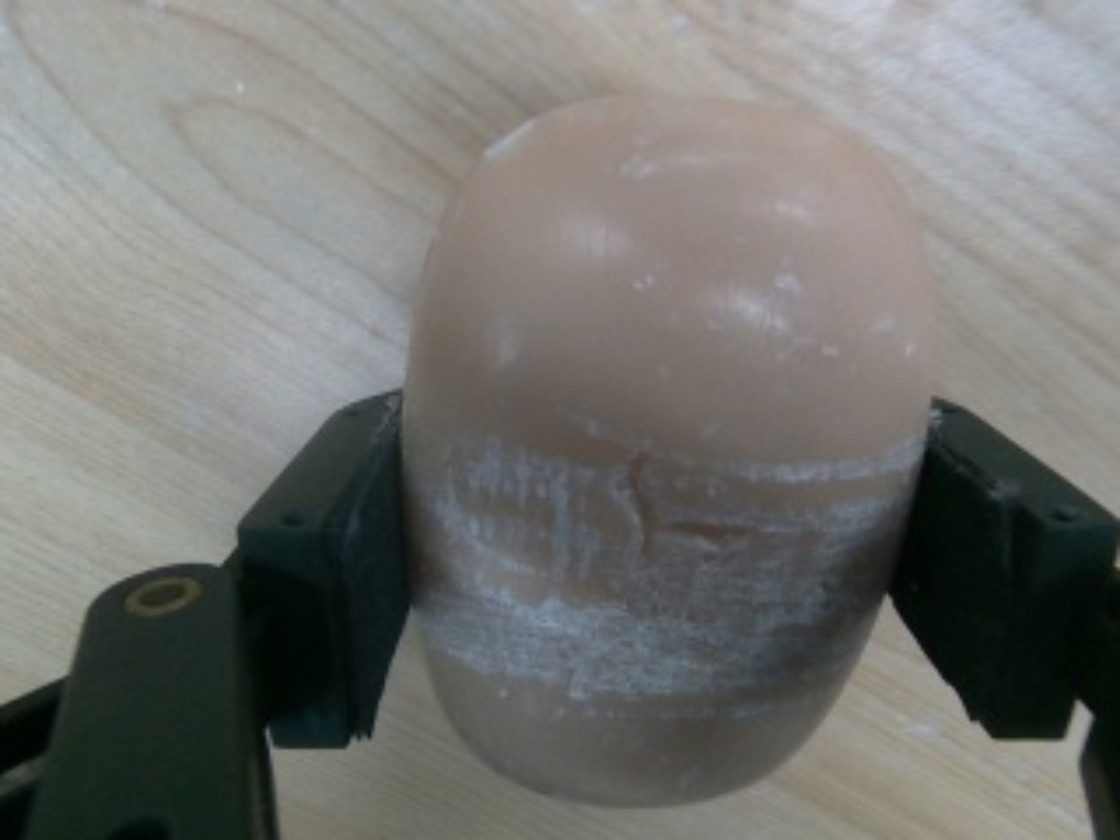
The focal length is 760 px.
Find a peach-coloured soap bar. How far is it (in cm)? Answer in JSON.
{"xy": [670, 390], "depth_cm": 6.7}
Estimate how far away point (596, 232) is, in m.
0.07
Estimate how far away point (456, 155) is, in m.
0.10
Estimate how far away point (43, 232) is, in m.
0.10
